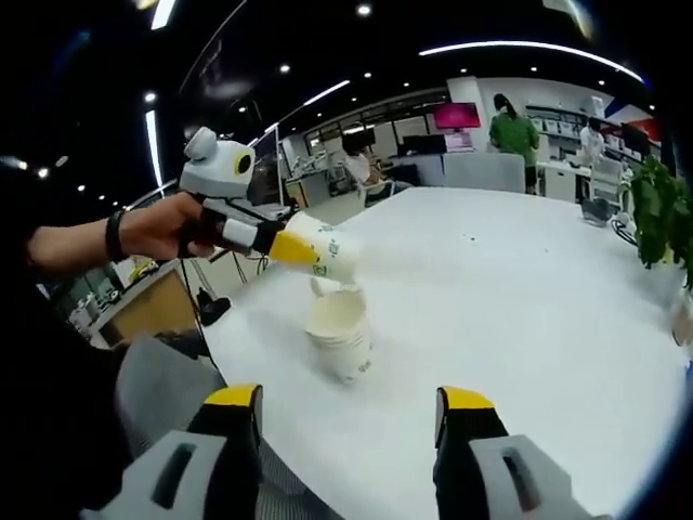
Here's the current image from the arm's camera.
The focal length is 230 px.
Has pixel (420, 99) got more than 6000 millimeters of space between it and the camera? nope
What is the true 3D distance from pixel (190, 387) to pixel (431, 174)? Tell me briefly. Straight-line distance, pixel (190, 387) to pixel (431, 174): 4261 millimeters.
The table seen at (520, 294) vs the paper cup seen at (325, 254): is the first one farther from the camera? yep
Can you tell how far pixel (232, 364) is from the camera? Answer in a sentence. The estimated depth of pixel (232, 364) from the camera is 358 millimeters.
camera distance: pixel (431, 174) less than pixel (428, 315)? nope
